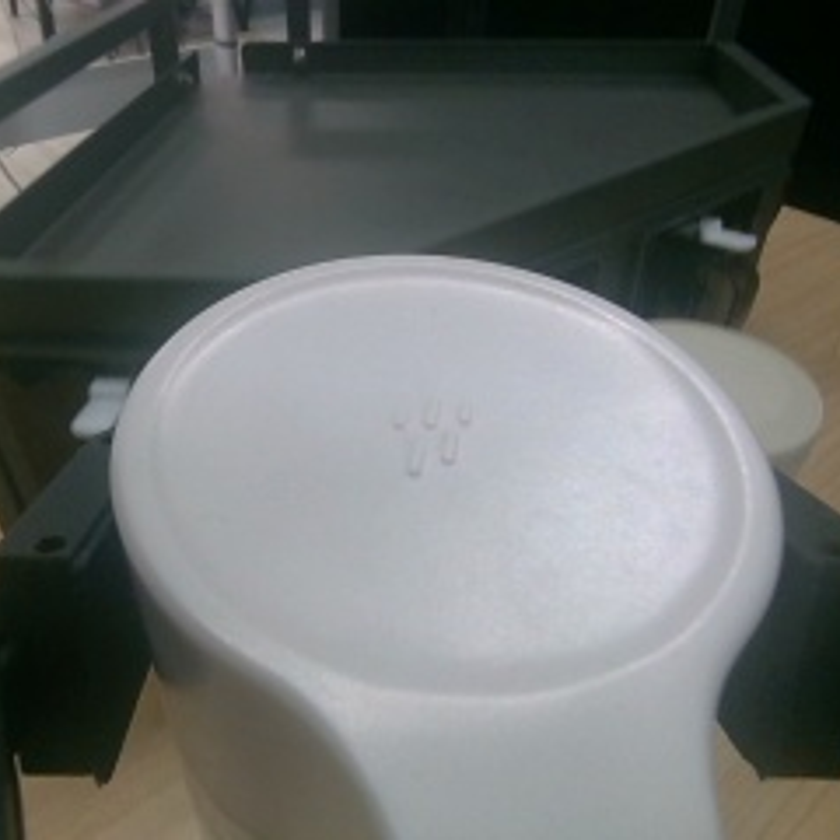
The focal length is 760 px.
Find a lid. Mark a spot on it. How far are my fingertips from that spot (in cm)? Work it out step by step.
Where the fingertips would meet: pixel (403, 471), depth ≈ 11.4 cm
Lid: pixel (439, 474), depth ≈ 7.1 cm
Forward = object depth - fingertip depth = 7.1 - 11.4 = -4.3 cm
Right of the fingertips ≈ 0.0 cm
Down from the fingertips ≈ -0.3 cm
Straight-line distance = √(forward² + right² + down²) = √((-4.3)² + 0.0² + (-0.3)²) = 4.3 cm
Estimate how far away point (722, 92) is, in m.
0.374
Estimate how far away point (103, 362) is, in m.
0.202
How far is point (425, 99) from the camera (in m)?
0.389
